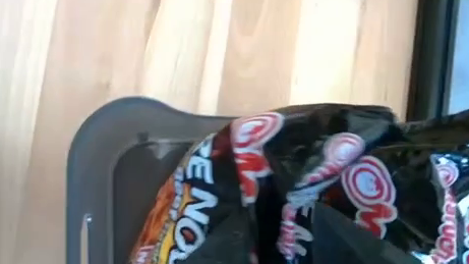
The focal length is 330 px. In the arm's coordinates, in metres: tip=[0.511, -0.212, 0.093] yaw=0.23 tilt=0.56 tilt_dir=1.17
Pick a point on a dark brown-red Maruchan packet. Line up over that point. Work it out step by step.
Dark brown-red Maruchan packet: pixel (275, 226)
Going straight down, the gripper lands at: (272, 225)
Error right in the picture ≈ -0.002 m
Error up in the picture ≈ -0.001 m
Picture right, in the arm's axes = (cos(yaw), sin(yaw)) = (cos(0.23), sin(0.23)) = (0.974, 0.228)
Picture up, in the arm's axes = (-sin(yaw), cos(yaw)) = (-0.228, 0.974)
Move = error right × picture right + error up × picture up = -0.002 × (0.974, 0.228) + (-0.001) × (-0.228, 0.974) = (-0.002, -0.001) m
New position = tip + move = (0.511, -0.212) + (-0.002, -0.001) = (0.509, -0.213) m
Distance to move = √((-0.002)² + (-0.001)²) = 0.002 m
Already lined up (within 0.02 m)? 0.002 < 0.02, so yes
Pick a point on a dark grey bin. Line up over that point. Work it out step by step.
Dark grey bin: pixel (96, 180)
Going straight down, the gripper lands at: (272, 225)
Error right in the picture ≈ -0.060 m
Error up in the picture ≈ 0.017 m
Picture right, in the arm's axes = (cos(yaw), sin(yaw)) = (cos(0.23), sin(0.23)) = (0.974, 0.228)
Picture up, in the arm's axes = (-sin(yaw), cos(yaw)) = (-0.228, 0.974)
Move = error right × picture right + error up × picture up = -0.060 × (0.974, 0.228) + 0.017 × (-0.228, 0.974) = (-0.062, 0.003) m
New position = tip + move = (0.511, -0.212) + (-0.062, 0.003) = (0.449, -0.209) m
Distance to move = √((-0.062)² + 0.003²) = 0.062 m
Already lined up (within 0.02 m)? 0.062 ≥ 0.02, so no
